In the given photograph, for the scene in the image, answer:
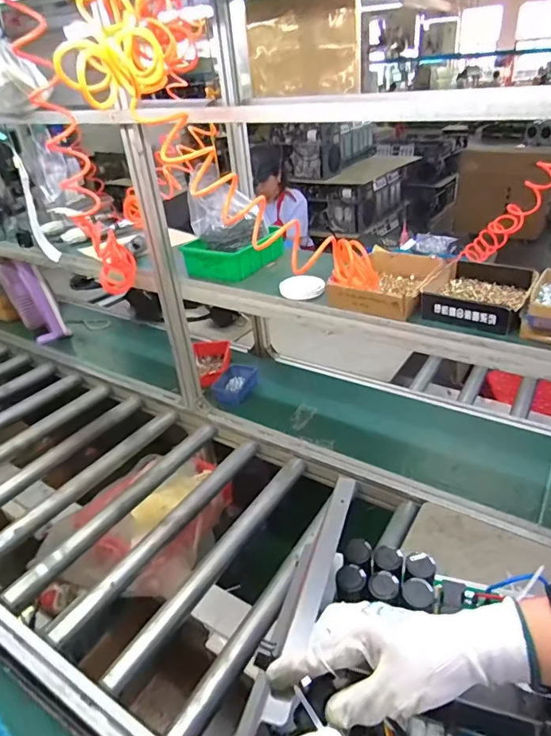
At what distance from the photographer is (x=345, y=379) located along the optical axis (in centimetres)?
146.5

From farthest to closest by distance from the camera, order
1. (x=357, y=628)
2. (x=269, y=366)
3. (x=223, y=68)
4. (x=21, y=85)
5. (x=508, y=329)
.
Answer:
1. (x=269, y=366)
2. (x=223, y=68)
3. (x=21, y=85)
4. (x=508, y=329)
5. (x=357, y=628)

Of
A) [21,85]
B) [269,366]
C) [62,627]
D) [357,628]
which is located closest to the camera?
[357,628]

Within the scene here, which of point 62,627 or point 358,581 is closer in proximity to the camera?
point 358,581

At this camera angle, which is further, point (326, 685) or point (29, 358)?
point (29, 358)

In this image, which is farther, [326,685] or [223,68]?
[223,68]

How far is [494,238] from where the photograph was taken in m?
1.604

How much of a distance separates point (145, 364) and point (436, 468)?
3.667 ft

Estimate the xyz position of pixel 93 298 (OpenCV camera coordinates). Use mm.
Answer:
(-847, -327, 2276)

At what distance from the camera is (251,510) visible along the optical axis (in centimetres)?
111.0

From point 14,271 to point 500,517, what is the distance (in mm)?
1757

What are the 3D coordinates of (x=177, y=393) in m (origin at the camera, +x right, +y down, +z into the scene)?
(-0.292, 0.076, 1.461)

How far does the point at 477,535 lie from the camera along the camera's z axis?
932 mm

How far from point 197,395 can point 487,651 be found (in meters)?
1.132

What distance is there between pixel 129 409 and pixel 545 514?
1.188m

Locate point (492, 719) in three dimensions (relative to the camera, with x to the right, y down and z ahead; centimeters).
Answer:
(15.7, 25.3, 33.2)

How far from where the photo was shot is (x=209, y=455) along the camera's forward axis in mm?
1504

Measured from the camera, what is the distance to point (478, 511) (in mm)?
986

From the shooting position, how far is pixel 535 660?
309 mm

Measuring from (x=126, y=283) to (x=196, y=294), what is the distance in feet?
0.594

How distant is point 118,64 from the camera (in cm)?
66.2

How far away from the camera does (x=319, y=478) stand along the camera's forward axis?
1.235 meters

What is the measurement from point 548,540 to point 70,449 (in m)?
1.237
